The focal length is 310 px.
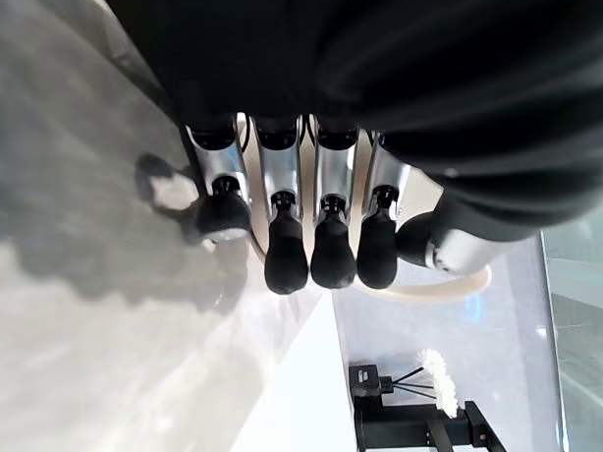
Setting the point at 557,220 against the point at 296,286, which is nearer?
the point at 557,220

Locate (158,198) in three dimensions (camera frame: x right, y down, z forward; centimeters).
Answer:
(-4.6, -0.9, 10.3)

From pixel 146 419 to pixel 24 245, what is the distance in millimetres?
59

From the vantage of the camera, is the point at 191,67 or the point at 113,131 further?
the point at 113,131

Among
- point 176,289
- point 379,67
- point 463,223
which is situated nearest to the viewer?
point 379,67

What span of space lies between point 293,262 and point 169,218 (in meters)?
0.045

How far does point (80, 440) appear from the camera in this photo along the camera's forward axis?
0.070 m

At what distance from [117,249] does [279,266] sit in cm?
4.9

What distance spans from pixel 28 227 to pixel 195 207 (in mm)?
55

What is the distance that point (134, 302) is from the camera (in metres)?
0.090

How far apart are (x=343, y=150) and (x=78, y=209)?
0.076 meters

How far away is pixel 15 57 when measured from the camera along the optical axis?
0.066m

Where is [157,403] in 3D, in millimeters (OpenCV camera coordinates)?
(-44, 54, 94)

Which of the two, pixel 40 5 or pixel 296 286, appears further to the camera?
pixel 296 286

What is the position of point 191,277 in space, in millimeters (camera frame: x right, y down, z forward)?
(-41, 19, 116)

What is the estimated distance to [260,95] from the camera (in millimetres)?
72

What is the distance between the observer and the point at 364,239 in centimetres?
11.6

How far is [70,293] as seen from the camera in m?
0.072

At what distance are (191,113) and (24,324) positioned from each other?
6.0cm

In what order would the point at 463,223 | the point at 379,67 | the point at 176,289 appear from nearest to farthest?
the point at 379,67
the point at 463,223
the point at 176,289

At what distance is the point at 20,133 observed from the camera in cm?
6.6

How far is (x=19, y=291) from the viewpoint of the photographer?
0.204 ft

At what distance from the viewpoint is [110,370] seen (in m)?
0.079
